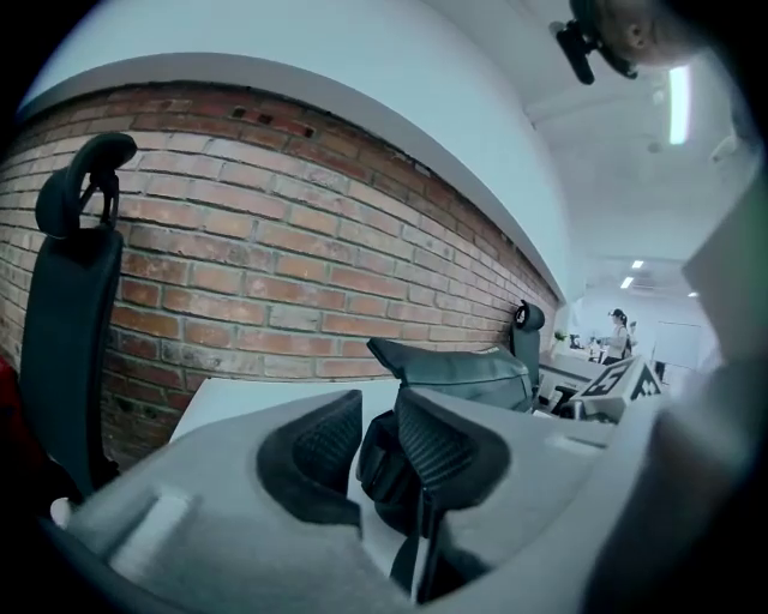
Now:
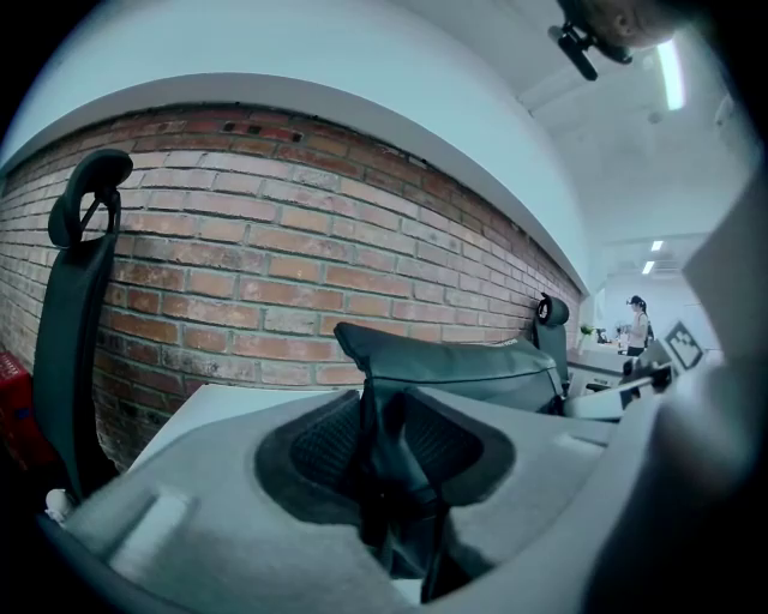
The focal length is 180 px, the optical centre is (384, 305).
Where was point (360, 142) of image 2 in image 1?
[371, 144]
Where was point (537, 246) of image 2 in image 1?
[522, 256]
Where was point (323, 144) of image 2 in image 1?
[335, 143]
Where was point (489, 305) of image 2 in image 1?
[472, 308]
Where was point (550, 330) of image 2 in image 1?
[525, 334]
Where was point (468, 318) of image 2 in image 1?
[453, 320]
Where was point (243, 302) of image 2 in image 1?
[248, 299]
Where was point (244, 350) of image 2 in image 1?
[248, 345]
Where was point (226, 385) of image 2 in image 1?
[229, 379]
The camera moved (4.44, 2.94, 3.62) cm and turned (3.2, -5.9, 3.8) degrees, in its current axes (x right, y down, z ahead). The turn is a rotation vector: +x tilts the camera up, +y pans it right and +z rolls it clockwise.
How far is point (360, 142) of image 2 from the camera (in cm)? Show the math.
In image 1: (371, 144)
Lens distortion: too large to triangulate
Depth by eye ~ 41.2 cm
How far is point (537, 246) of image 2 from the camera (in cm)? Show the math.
In image 1: (522, 256)
Lens distortion: too large to triangulate
Depth by eye ~ 88.9 cm
